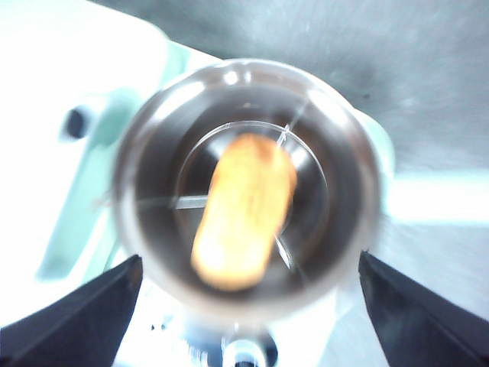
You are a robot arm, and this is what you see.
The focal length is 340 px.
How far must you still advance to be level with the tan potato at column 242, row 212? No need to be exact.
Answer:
7cm
